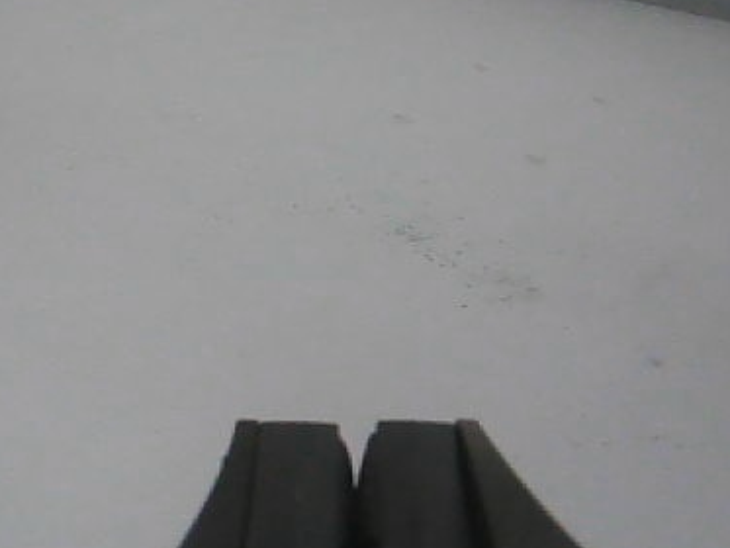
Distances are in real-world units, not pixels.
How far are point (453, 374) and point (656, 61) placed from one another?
1757 millimetres

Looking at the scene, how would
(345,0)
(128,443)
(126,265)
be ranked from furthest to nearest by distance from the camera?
(345,0) > (126,265) > (128,443)

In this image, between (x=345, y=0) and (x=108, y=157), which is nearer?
(x=108, y=157)

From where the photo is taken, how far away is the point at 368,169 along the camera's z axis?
217.5cm

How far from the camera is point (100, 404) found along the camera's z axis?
1436mm

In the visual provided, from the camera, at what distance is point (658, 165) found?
7.588ft

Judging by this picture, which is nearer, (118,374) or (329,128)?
(118,374)

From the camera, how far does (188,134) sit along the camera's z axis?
7.352ft

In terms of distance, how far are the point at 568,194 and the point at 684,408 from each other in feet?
2.335

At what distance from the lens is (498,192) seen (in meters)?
2.128

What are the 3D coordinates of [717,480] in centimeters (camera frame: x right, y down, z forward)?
(50.6, 29.6, 142.0)

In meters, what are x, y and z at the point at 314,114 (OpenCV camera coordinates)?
(-0.129, -0.401, 2.398)

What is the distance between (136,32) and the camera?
2788 millimetres

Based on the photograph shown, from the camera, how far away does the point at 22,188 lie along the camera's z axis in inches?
77.40

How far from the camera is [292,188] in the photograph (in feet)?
6.771

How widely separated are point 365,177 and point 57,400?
92.6 cm

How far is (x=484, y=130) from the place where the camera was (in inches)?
94.71

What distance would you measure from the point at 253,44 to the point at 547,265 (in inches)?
51.49

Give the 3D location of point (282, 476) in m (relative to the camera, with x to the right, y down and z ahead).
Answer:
(-0.012, 0.028, 0.138)

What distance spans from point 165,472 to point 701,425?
2.677 feet

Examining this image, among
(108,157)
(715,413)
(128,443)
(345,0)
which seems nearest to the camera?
(128,443)

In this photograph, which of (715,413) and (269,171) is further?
(269,171)
